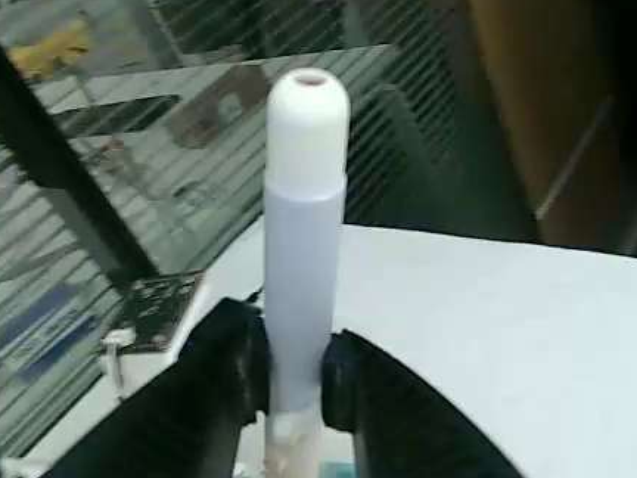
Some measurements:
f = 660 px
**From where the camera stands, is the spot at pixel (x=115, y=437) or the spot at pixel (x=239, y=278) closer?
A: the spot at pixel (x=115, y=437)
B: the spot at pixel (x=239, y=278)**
A

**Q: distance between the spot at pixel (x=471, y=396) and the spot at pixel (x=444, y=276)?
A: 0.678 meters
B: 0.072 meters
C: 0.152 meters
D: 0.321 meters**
C

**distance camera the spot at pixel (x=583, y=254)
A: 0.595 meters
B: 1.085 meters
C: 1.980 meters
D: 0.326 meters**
A

